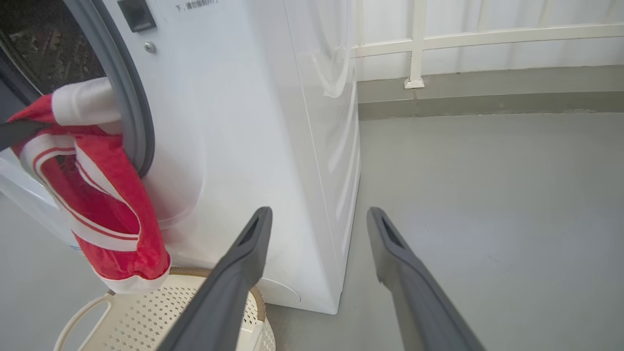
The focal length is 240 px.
Prompt: From this vantage point, how far off is the spot at x=506, y=185? A rough figure will do.
Response: 57 centimeters

Prompt: Find the depth of the white railing at x=487, y=37. A rough figure will do.
Response: 80 centimeters

Prompt: Depth of the garment at x=107, y=195 from the viewer? A rough figure will do.
Response: 27 centimeters

Prompt: Depth estimate for the basket at x=122, y=311, please. A rough figure will do.
Response: 39 centimeters

Prompt: Could you estimate how far the spot at x=273, y=189 is from the camera? A rough figure will do.
Response: 22 centimeters

Prompt: What is the depth value of the spot at x=438, y=149? A rough figure will do.
Response: 73 centimeters

